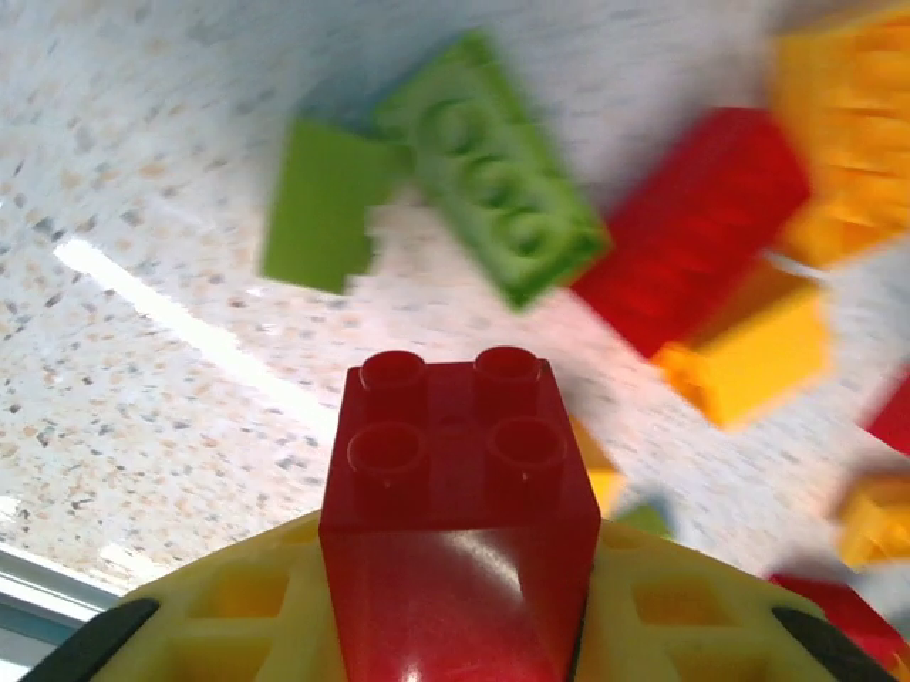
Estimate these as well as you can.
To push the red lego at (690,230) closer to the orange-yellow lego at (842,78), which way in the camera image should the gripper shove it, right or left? Right.
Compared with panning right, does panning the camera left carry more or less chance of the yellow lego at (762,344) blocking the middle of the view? Less.
